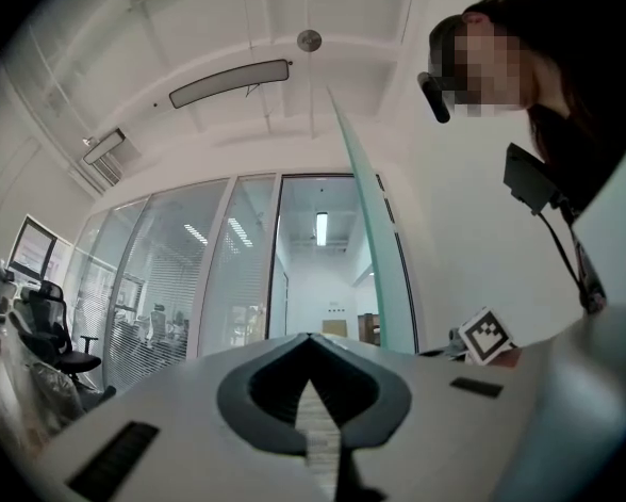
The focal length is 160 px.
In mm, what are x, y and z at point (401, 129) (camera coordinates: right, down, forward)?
(960, -1319, 1378)

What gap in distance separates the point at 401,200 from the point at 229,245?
1.414 metres

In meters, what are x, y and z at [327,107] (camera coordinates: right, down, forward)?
(0.211, -2.083, 1.879)

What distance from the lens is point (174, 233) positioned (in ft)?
3.782

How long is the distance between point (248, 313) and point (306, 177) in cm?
121.1

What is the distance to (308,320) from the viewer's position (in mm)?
4250

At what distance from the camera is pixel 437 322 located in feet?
2.309

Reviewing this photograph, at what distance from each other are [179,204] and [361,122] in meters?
2.516

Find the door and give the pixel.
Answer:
(394, 291)

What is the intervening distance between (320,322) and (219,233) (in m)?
3.890

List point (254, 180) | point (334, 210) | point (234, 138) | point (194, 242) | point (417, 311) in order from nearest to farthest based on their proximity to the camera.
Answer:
point (417, 311)
point (194, 242)
point (254, 180)
point (234, 138)
point (334, 210)

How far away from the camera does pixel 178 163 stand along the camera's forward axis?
1.611 m

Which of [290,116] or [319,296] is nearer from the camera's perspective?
[290,116]

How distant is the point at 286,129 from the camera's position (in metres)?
1.785

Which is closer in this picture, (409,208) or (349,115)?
(409,208)

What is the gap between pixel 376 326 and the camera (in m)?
3.052

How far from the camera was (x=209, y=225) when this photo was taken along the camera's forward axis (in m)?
1.165

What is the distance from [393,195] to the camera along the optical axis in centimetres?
125.7
